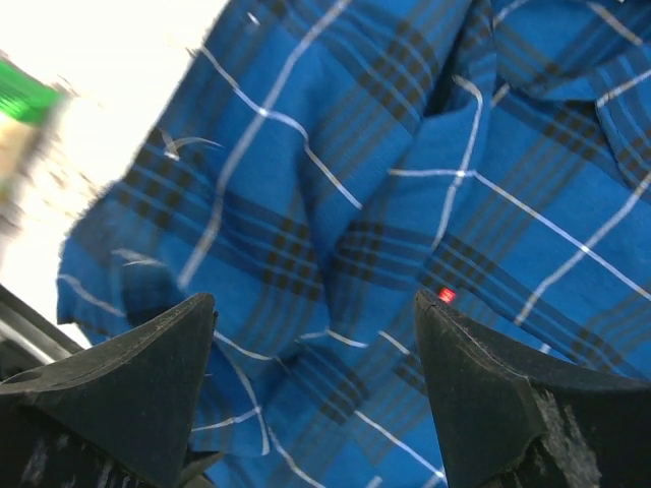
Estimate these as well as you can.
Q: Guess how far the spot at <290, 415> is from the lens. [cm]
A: around 29.6 cm
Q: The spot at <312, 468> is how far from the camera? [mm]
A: around 289 mm
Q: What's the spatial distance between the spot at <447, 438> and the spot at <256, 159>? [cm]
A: around 15.6 cm
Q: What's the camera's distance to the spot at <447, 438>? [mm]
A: around 108 mm
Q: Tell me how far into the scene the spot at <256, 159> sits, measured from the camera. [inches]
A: around 8.2 in
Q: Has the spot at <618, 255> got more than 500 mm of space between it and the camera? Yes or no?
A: no
